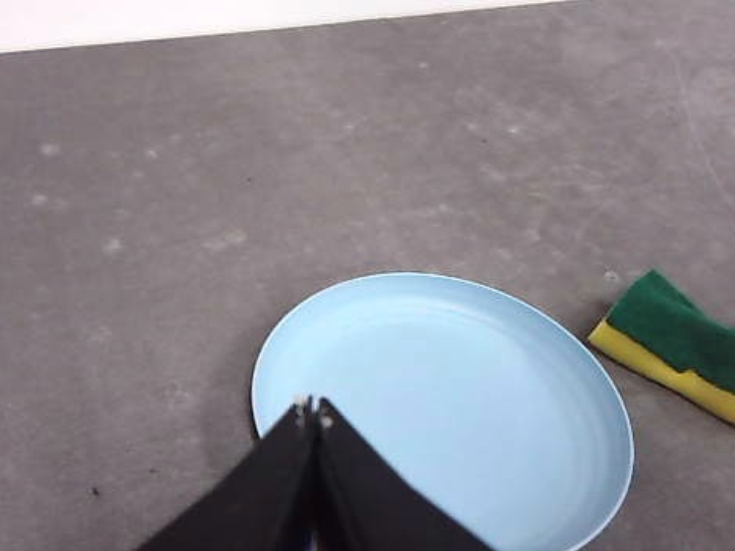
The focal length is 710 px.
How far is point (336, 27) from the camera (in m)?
0.848
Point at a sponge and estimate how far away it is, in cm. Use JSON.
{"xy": [732, 370], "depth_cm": 41.7}
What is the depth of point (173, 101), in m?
0.679
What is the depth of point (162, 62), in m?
0.741
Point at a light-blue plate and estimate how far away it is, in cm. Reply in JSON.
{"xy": [477, 395], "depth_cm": 41.7}
